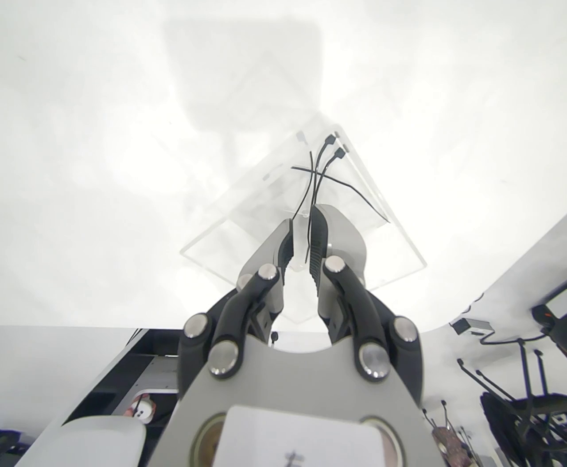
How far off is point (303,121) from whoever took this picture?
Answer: 104 mm or so.
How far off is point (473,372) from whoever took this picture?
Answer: 2147 mm or so.
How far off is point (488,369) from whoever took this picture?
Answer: 2110 mm or so.
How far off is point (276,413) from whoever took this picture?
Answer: 45 mm or so.
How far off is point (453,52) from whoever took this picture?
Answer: 90 mm or so.
